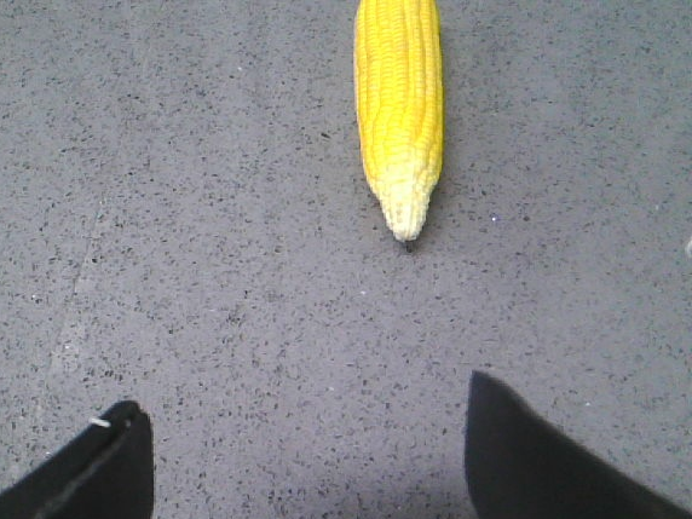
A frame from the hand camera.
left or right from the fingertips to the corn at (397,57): right
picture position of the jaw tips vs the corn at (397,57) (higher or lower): lower
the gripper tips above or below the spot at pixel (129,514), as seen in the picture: above
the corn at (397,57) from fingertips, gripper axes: 0.049 m to the right, 0.068 m up, 0.256 m forward
